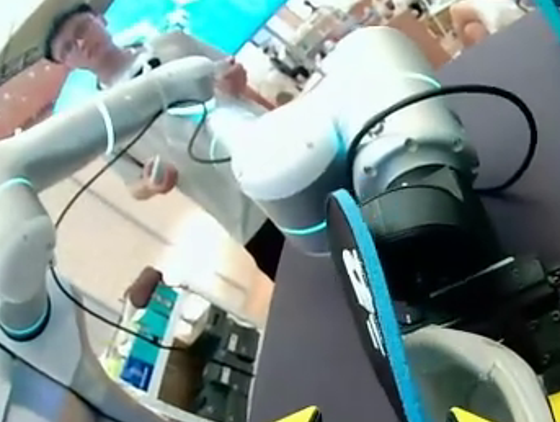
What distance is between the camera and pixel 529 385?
11.0 cm

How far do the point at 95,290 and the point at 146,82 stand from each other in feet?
7.830

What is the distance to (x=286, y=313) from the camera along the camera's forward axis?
0.535 m

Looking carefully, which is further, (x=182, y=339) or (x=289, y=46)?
(x=289, y=46)

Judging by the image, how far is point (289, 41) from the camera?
15.800ft

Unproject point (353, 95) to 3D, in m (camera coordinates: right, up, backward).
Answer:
(0.055, 0.098, -0.273)

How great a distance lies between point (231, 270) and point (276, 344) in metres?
2.748

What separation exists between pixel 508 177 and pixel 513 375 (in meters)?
0.251

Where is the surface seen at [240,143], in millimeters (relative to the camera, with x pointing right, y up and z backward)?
(-41, 67, -337)

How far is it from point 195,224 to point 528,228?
3.169 m

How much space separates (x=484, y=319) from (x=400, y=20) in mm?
2884

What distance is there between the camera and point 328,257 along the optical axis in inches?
20.54

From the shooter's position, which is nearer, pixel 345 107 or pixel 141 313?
pixel 345 107

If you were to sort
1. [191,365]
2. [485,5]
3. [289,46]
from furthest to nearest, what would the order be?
[289,46] → [191,365] → [485,5]

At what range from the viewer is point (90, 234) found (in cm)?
260.6

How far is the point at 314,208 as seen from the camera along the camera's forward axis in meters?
0.327

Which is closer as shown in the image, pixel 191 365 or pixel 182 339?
pixel 191 365

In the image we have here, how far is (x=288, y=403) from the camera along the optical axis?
1.273 feet

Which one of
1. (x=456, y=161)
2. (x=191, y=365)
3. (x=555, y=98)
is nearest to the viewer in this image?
(x=456, y=161)

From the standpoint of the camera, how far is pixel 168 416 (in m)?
1.463

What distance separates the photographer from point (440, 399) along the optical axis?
132 millimetres

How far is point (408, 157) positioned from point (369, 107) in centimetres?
6.1

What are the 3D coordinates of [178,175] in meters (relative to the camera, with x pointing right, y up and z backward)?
(-0.297, 0.109, -0.972)
